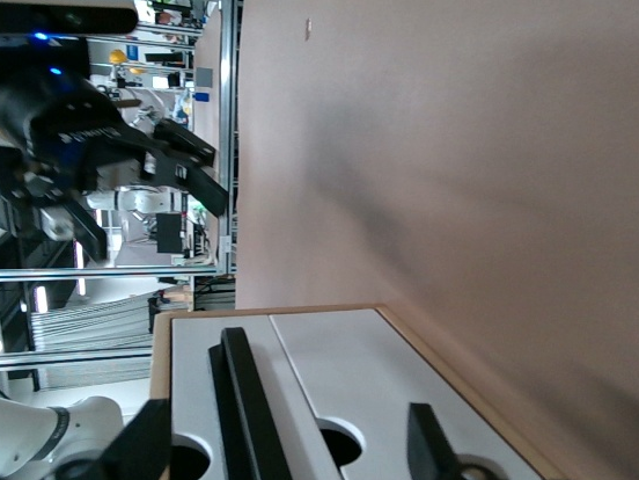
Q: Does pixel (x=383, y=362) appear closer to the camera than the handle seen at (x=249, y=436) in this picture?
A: nope
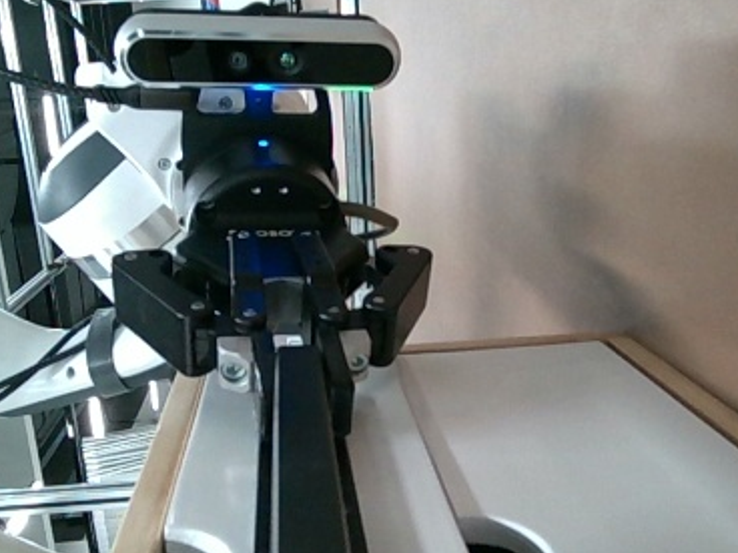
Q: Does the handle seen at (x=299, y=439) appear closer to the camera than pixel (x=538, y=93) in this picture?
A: yep
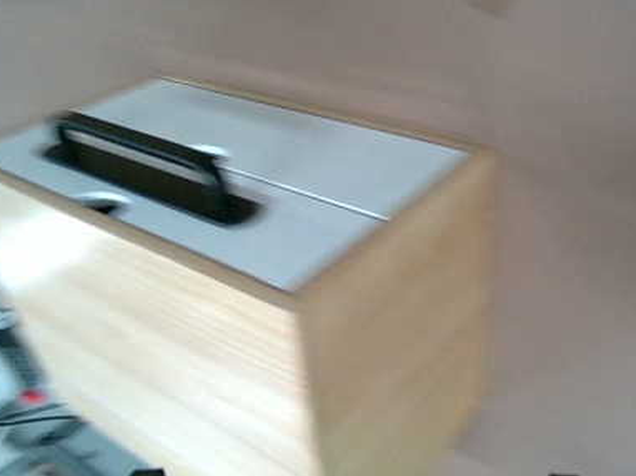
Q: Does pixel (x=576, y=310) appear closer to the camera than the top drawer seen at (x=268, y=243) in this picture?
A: nope
